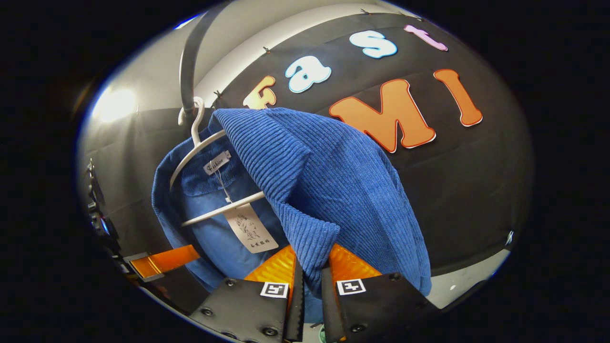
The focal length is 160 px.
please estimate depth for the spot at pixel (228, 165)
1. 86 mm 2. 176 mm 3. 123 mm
2. 176 mm
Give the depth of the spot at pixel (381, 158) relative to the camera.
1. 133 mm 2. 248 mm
1. 133 mm
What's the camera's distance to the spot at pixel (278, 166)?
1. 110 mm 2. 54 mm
1. 110 mm
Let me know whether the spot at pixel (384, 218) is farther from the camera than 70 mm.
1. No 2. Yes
2. Yes
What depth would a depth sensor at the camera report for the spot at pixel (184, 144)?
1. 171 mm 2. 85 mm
1. 171 mm
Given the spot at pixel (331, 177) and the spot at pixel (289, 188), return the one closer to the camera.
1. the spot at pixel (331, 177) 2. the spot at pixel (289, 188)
2. the spot at pixel (289, 188)
